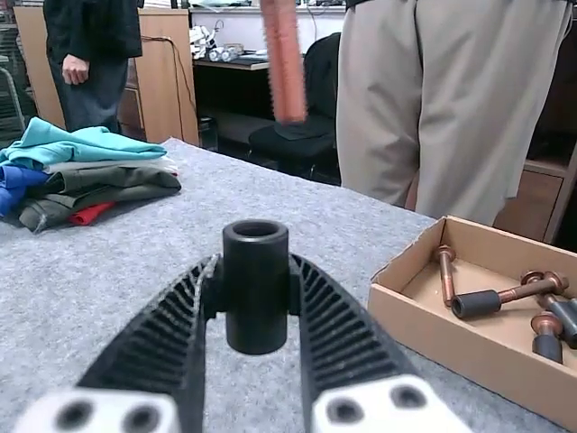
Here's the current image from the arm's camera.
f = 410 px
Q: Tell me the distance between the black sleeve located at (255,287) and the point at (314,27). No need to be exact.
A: Around 265 centimeters, point to point.
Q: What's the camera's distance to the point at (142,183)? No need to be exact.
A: Around 53 centimeters.
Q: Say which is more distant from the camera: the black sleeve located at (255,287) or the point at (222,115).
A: I think the point at (222,115).
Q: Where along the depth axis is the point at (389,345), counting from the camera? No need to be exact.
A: Roughly 9 centimeters from the viewpoint.
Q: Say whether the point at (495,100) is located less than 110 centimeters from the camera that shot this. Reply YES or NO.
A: YES
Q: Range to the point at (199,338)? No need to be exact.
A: Looks like 10 centimeters.
